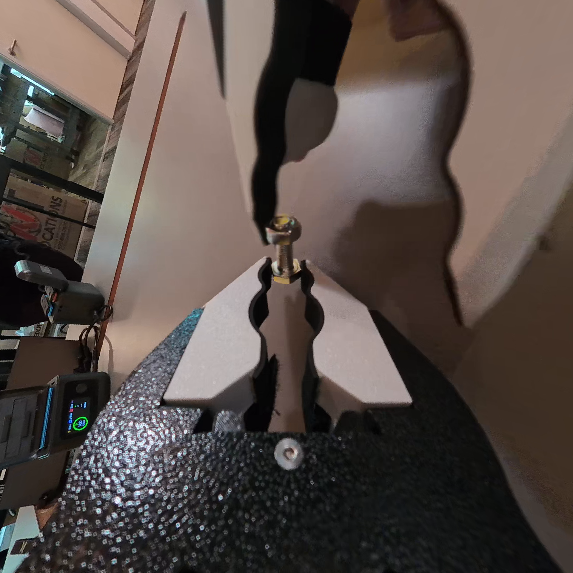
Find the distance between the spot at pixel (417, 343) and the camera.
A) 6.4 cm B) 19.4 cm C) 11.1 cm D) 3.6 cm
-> C) 11.1 cm
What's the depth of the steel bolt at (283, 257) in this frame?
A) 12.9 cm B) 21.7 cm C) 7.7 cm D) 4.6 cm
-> A) 12.9 cm
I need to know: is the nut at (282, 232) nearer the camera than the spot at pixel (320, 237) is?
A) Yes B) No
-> A) Yes
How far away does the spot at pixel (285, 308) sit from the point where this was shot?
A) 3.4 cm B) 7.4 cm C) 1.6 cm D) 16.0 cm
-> D) 16.0 cm
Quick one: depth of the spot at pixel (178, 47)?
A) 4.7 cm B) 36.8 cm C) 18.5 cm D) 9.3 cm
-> B) 36.8 cm
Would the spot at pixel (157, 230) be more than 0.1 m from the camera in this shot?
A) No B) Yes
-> B) Yes
